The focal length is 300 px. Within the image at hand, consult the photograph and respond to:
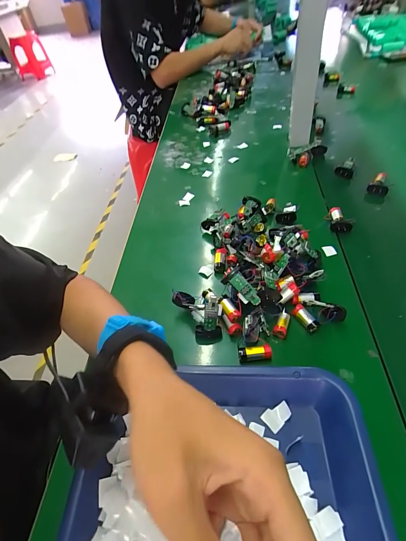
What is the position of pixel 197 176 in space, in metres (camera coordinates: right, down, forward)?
(-0.011, -0.195, 0.626)

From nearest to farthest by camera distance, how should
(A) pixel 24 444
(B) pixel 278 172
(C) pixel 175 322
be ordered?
(A) pixel 24 444, (C) pixel 175 322, (B) pixel 278 172

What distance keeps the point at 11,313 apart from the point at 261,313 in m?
0.26

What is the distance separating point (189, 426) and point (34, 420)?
0.31 meters

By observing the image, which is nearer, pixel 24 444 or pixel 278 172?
pixel 24 444

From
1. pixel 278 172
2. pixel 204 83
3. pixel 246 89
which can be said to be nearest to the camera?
pixel 278 172

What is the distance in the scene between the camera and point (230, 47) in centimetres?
113.2

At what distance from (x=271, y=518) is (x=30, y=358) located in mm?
383

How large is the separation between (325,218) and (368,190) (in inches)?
4.42

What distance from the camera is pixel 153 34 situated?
98.6cm

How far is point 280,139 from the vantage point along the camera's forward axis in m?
0.71

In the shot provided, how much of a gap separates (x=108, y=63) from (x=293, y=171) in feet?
3.56

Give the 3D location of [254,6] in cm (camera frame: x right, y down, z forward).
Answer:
(36.0, -186.2, 212.0)

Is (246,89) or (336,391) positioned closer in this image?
(336,391)

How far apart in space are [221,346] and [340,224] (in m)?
0.27

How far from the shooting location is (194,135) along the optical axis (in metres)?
0.76

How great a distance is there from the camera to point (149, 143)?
1.31 metres

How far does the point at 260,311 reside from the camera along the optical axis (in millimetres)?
360

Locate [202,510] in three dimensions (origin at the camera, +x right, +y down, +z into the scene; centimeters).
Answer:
(0.0, 10.6, 13.3)

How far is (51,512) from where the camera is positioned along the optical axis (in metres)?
0.34

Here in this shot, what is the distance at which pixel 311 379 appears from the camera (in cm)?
30.1

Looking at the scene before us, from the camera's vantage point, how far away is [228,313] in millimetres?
362

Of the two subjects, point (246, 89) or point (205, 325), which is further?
point (246, 89)
